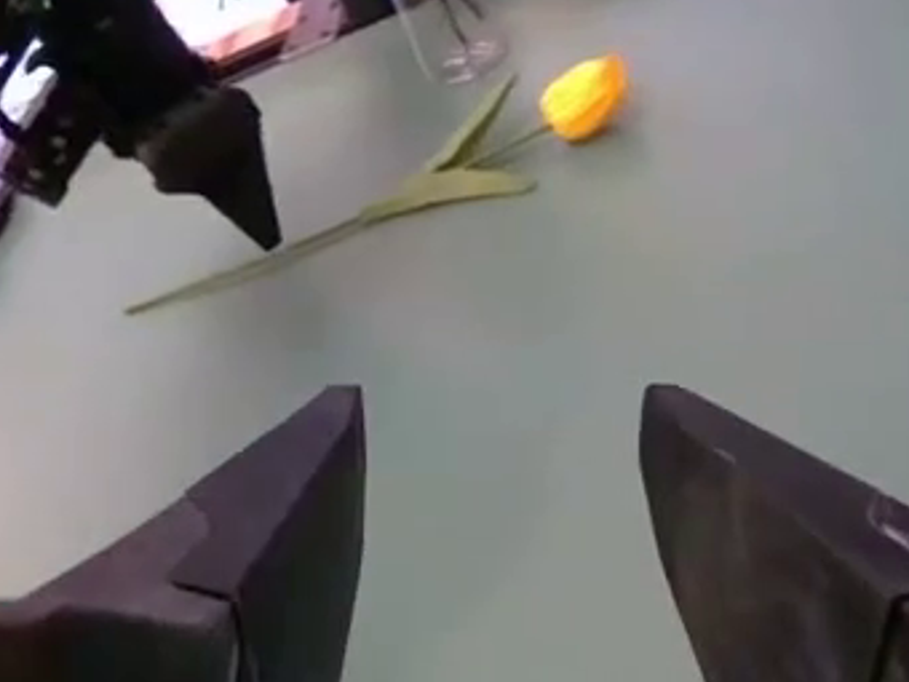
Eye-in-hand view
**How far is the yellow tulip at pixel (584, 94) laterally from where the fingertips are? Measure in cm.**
right: 7.1 centimetres

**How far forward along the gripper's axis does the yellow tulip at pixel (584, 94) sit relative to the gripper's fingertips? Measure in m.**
roughly 0.353 metres

